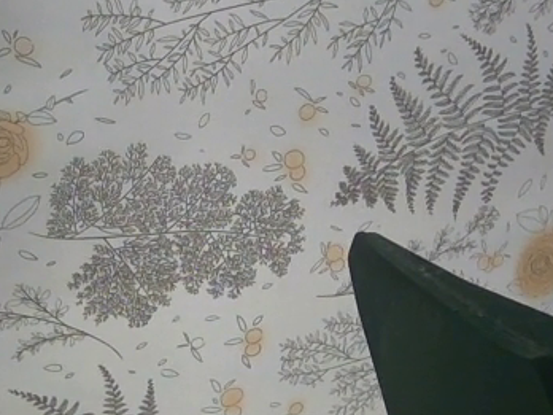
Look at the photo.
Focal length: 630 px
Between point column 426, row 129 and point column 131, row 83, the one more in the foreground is point column 131, row 83.
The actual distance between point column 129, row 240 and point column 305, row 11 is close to 0.13 metres.
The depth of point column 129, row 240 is 0.28 metres.
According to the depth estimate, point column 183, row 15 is 0.26 metres from the camera.
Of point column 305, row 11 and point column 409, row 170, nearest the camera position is point column 305, row 11.
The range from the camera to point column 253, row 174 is 0.30 metres.
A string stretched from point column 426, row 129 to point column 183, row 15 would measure 0.15 metres.
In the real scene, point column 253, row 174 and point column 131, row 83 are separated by 0.08 metres, point to point.
